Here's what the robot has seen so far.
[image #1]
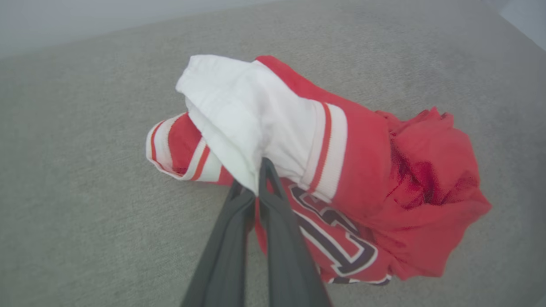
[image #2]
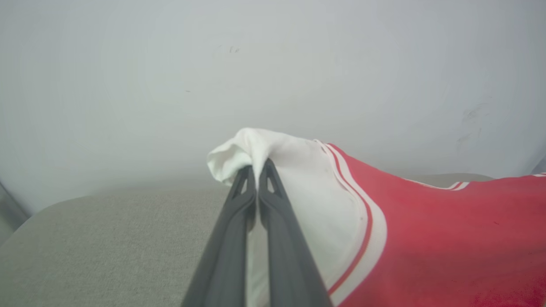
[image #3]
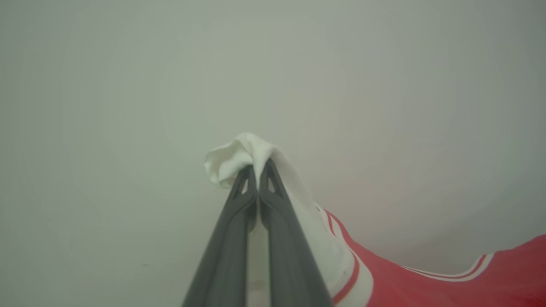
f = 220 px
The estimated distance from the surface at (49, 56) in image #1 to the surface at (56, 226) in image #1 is 235 mm.
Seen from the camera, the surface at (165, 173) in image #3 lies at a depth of 235 mm.
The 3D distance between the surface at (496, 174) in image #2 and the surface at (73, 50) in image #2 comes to 1366 mm.
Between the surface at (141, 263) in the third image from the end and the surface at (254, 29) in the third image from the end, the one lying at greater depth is the surface at (254, 29) in the third image from the end.
